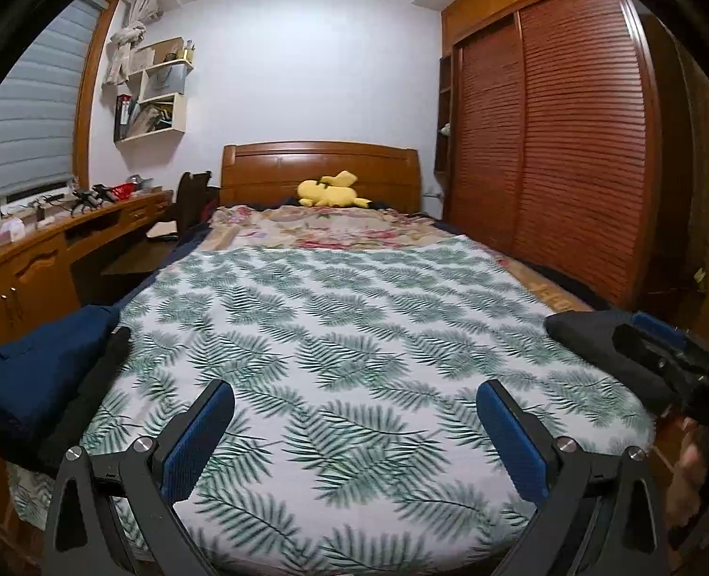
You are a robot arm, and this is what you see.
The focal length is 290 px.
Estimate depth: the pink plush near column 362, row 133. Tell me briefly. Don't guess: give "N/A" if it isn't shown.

N/A

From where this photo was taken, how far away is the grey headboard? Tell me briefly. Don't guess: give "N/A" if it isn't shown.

N/A

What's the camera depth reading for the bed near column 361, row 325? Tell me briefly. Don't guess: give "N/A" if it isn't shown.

I'd say 607 millimetres.

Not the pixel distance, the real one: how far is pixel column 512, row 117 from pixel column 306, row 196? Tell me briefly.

1268 millimetres

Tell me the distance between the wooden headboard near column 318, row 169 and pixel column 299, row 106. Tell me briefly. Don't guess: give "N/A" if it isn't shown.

roughly 517 millimetres

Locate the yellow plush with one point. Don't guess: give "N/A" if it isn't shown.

column 330, row 188

